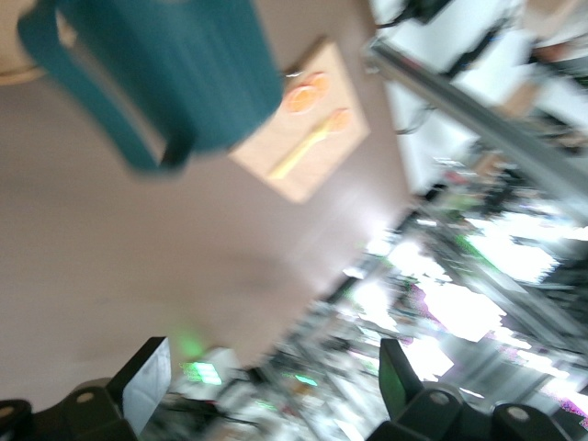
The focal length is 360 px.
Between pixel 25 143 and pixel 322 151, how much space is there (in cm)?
53.5

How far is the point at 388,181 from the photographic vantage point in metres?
1.290

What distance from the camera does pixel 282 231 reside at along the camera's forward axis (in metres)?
0.963

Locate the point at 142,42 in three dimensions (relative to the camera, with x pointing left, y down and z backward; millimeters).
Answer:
(82, -97, -189)

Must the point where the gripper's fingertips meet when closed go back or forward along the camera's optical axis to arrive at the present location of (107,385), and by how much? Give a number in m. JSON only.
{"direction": "back", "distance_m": 0.048}

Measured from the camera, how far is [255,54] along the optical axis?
0.222m

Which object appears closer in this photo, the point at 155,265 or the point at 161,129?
the point at 161,129

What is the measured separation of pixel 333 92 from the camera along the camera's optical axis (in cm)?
65.0

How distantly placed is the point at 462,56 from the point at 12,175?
1.062m

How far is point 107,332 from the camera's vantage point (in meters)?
0.710

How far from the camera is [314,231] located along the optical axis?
3.713 ft

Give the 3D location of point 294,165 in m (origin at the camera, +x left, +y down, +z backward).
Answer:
(0.005, -0.121, -0.739)

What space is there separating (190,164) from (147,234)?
14.5 cm

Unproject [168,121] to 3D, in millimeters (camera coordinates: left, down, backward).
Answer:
(82, -66, -227)

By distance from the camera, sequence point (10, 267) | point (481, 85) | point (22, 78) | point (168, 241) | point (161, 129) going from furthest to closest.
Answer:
point (481, 85)
point (168, 241)
point (10, 267)
point (22, 78)
point (161, 129)

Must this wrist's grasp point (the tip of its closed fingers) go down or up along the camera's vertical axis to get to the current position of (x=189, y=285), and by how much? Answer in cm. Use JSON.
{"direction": "down", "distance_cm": 7.7}

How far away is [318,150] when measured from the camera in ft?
2.503

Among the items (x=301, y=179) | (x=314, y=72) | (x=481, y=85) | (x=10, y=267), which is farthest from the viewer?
(x=481, y=85)

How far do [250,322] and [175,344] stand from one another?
14.48 inches

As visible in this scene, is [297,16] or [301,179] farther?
[301,179]

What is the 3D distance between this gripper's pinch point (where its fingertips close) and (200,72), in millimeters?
164

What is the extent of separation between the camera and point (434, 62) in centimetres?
89.0

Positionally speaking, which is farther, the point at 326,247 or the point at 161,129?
the point at 326,247

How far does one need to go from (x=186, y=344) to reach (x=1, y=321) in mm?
581

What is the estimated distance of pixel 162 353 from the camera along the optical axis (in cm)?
14.3

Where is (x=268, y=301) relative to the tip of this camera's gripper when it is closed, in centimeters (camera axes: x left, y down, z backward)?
(9.2, 21.9, -113.3)

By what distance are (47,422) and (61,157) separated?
0.386 m
